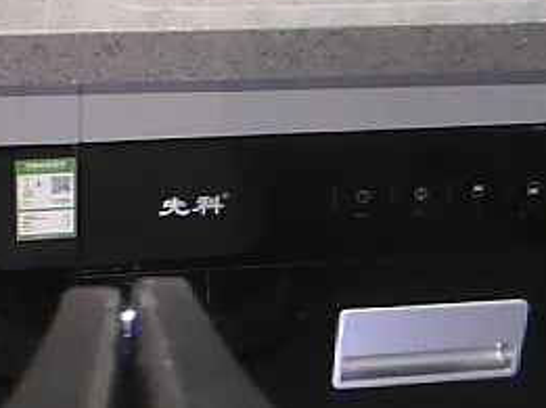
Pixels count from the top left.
is the surface at [237, 256] further away than 100 centimeters from cam
=> No.
Work out how far the surface at [122, 229] is from the camera's viewpoint. I need it in centimetres.
=> About 73.3 centimeters.
Find the distance between the surface at [47, 116] and the surface at [237, 256]. I need it in centimetres.
=> About 18.1 centimeters.
What is the depth value of the surface at [128, 157] (centimetres)?
=> About 70.7 centimeters.
is the surface at [327, 333] further away than 100 centimeters from cam
=> No.
